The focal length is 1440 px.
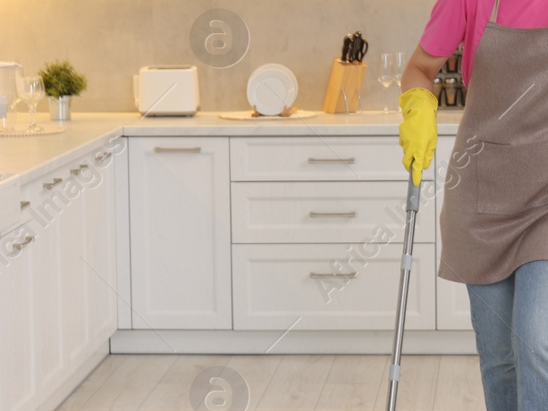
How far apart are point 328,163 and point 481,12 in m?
1.89

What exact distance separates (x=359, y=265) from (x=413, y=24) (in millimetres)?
1004

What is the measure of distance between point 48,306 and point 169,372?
786 millimetres

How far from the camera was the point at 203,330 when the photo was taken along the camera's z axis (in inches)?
199

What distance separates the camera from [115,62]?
5486 millimetres

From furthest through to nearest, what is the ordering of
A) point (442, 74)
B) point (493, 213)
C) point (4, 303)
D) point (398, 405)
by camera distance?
point (442, 74) > point (398, 405) > point (4, 303) > point (493, 213)

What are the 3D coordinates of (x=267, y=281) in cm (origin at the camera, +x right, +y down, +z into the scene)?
(-2, 26, 496)

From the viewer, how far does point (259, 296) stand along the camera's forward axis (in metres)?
4.97

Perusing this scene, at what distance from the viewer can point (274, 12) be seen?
17.6 feet

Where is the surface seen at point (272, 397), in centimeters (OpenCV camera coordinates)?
(0, 60, 454)

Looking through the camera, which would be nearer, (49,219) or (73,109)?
(49,219)

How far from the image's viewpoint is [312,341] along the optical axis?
16.5 ft

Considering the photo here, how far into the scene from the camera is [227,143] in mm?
4909

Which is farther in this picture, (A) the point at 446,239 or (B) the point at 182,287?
(B) the point at 182,287

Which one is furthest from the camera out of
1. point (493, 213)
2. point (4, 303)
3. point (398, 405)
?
point (398, 405)

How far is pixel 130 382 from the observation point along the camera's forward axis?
15.6 feet

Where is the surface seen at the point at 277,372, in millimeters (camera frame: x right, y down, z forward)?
(13, 556, 4829)

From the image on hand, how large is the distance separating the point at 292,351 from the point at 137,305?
56 cm

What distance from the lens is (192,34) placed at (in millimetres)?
5435

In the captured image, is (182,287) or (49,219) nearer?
(49,219)

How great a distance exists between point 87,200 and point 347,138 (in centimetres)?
89

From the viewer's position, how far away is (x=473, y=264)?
3048mm

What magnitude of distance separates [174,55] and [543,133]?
106 inches
